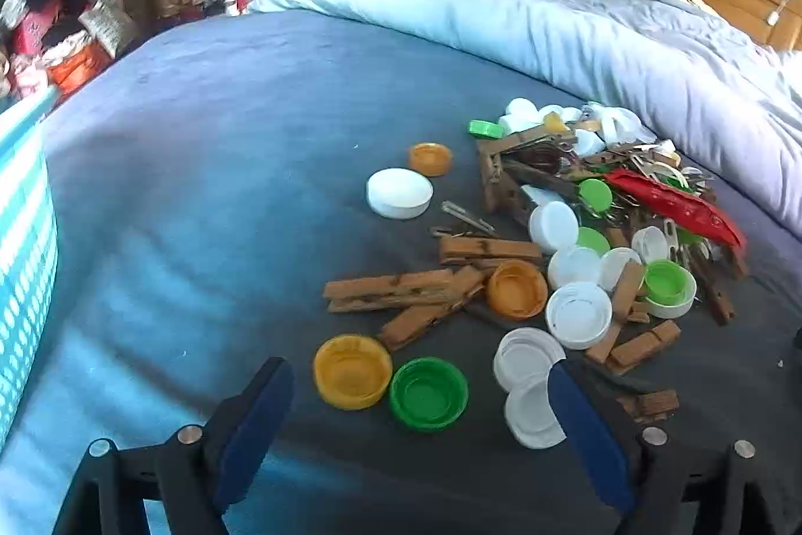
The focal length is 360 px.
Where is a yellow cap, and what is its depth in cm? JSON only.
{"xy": [353, 370], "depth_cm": 11.8}
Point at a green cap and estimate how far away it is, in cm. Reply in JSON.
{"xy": [428, 394], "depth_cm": 11.6}
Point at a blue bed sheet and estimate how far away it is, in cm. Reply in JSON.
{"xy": [214, 153], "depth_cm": 21.6}
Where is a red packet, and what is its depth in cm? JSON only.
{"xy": [675, 206], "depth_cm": 15.9}
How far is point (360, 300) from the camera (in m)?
0.14
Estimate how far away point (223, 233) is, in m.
0.16
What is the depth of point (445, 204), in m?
0.19
